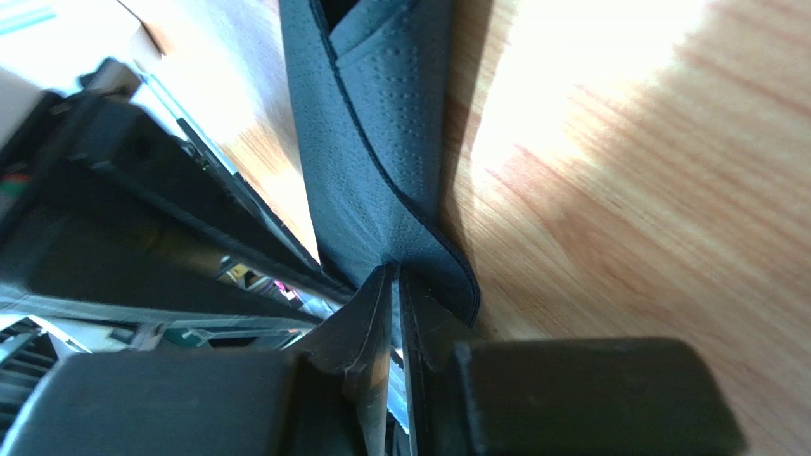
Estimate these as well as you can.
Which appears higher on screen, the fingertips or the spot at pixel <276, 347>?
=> In the image, the fingertips appear higher than the spot at pixel <276, 347>.
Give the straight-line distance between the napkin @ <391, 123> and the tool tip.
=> 76 mm, roughly.
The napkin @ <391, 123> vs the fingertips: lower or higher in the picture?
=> In the picture, the napkin @ <391, 123> appears higher than the fingertips.
